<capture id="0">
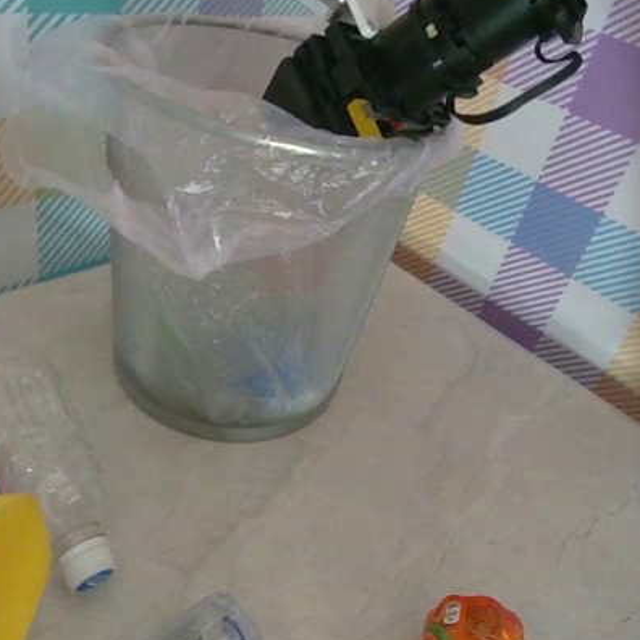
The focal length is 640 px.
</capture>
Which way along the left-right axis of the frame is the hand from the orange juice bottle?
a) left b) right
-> a) left
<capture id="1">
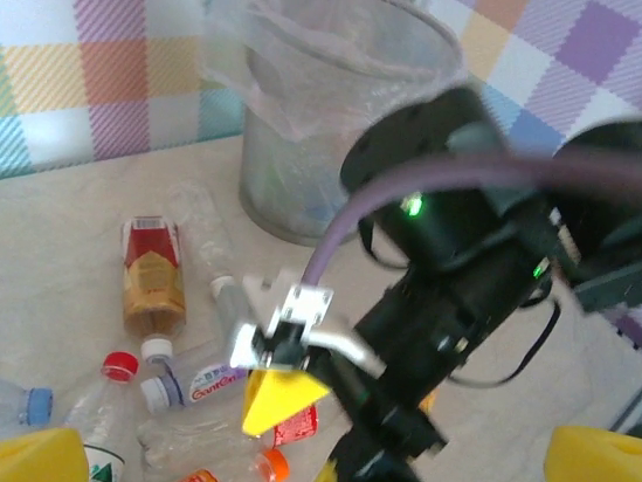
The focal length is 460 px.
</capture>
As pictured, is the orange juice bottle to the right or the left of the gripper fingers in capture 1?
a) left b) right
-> a) left
